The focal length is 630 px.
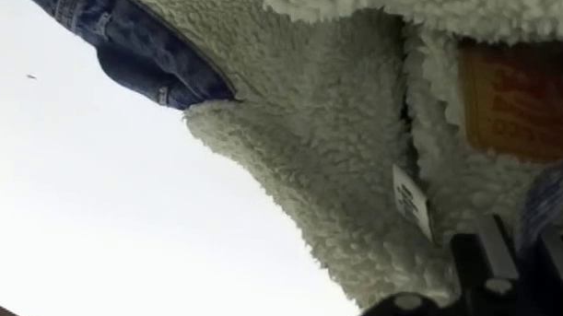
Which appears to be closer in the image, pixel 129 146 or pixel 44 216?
pixel 129 146

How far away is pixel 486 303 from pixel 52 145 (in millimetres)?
572

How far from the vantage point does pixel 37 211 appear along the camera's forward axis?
0.712 m

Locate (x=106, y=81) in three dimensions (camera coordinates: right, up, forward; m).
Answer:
(-0.141, 0.062, 0.555)

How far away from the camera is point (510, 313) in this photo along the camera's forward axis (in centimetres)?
10.6

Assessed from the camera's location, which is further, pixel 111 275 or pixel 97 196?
pixel 111 275

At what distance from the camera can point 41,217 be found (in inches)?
28.34

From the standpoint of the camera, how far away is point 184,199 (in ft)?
2.174

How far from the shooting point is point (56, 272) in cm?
80.0

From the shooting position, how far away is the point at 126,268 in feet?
2.543

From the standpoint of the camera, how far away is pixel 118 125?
0.594m

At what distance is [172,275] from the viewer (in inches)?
30.52

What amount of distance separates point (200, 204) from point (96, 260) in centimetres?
17.9

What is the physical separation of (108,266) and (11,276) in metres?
0.128

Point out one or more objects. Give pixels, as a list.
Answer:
- orange label (532, 104)

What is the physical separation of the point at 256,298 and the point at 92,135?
0.993ft

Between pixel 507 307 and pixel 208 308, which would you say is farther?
pixel 208 308

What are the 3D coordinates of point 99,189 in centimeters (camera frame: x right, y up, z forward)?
(-17.7, -3.2, 66.8)
